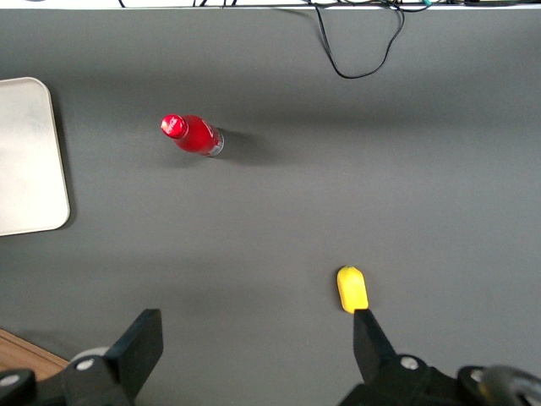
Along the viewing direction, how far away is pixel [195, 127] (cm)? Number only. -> 44.3
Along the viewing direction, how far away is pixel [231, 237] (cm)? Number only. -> 62.0
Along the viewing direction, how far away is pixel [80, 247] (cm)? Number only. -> 62.6
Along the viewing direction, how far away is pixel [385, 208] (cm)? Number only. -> 60.9
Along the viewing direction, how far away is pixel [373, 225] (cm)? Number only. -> 61.2
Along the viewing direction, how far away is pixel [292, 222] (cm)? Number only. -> 61.5
